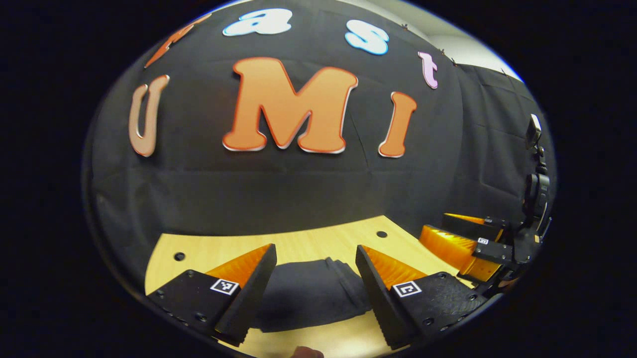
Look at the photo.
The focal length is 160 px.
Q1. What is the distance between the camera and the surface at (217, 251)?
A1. 41.2 centimetres

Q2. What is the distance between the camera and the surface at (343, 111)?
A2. 42.2 centimetres

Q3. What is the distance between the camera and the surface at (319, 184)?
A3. 51.7 centimetres

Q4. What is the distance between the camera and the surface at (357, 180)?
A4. 56.2 centimetres

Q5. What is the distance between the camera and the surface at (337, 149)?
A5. 47.4 centimetres

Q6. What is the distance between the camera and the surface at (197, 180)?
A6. 36.5 centimetres

